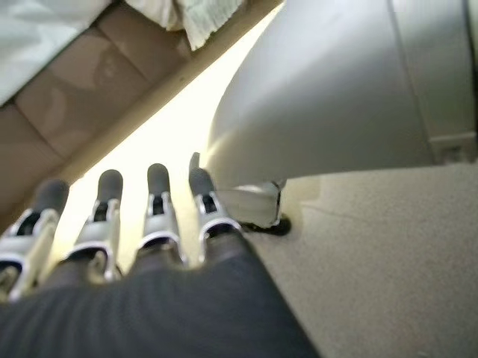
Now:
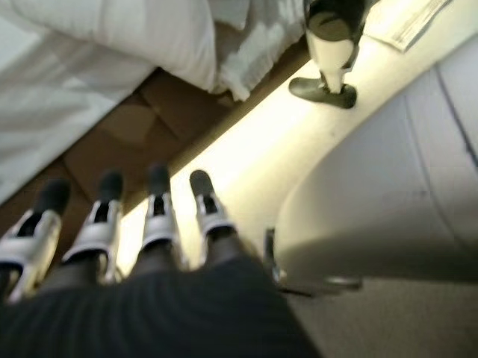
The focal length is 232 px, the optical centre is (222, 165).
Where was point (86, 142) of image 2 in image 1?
[39, 81]
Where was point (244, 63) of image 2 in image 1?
out of view
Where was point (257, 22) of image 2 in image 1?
out of view
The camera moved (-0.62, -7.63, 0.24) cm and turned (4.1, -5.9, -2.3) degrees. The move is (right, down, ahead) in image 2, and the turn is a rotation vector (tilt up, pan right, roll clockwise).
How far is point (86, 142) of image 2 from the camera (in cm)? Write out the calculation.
Same point in image 1: (39, 81)
Lens distortion: too large to triangulate
Estimated depth ≈ 42.8 cm
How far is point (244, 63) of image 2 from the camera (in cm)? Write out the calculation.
Same point in image 1: out of view, so can't triangulate
Estimated depth ≈ 41.6 cm
